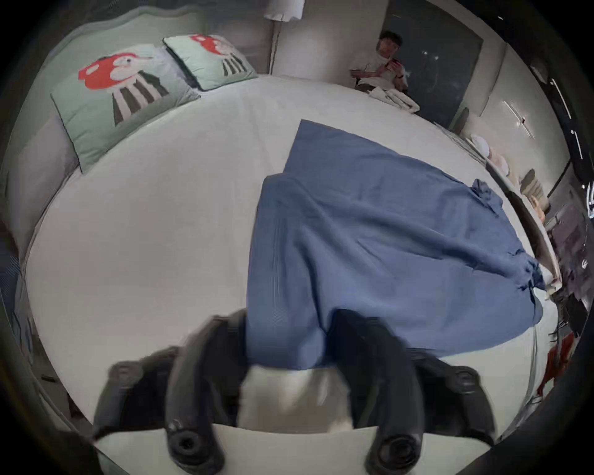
Tell me: the point at x=242, y=264 or the point at x=263, y=177, which is nearer the camera? the point at x=242, y=264
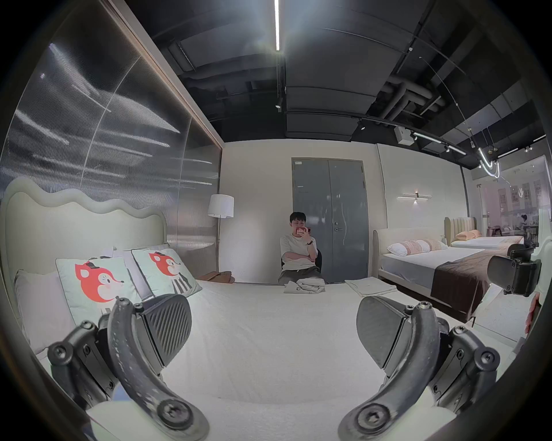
Tell me: the point at x=210, y=209 or the point at x=154, y=102, which is nearer the camera? the point at x=154, y=102
